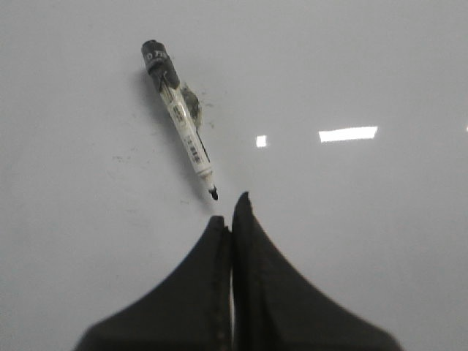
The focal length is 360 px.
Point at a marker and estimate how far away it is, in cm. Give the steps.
Position in the image: (178, 119)
Edge pixels: (150, 40), (212, 168)
Span in pixels = sqrt((212 - 150)^2 + (168 - 40)^2) = 142 px
Physical span: about 11.4 cm
Distance = focal length * physical span / span in pixels = 360 * 11.4 / 142 = 28.9 cm
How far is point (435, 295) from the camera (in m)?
0.314
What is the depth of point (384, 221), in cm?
31.6
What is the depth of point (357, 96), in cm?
31.7
